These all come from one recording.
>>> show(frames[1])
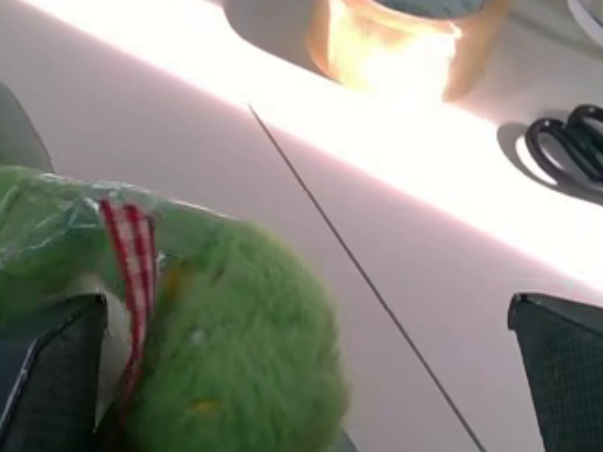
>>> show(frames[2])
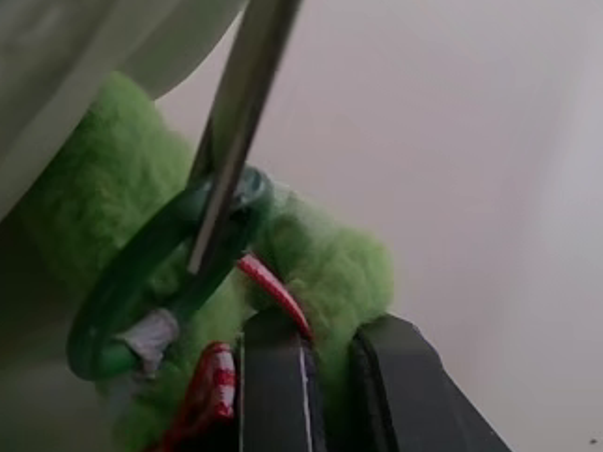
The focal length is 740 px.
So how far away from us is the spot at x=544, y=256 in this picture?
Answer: Roughly 13.9 centimeters.
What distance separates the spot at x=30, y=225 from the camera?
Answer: Roughly 8.6 centimeters.
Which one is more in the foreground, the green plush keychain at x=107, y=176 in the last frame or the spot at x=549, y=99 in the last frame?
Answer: The green plush keychain at x=107, y=176 in the last frame.
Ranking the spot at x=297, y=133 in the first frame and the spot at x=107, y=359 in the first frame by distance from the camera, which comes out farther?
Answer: The spot at x=297, y=133 in the first frame.
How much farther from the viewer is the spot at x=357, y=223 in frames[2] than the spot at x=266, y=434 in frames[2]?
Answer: Roughly 5.6 centimeters.
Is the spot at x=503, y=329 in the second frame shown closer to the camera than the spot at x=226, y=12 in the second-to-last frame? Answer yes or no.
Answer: Yes.
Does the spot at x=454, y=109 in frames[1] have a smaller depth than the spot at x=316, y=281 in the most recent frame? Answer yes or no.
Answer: No.
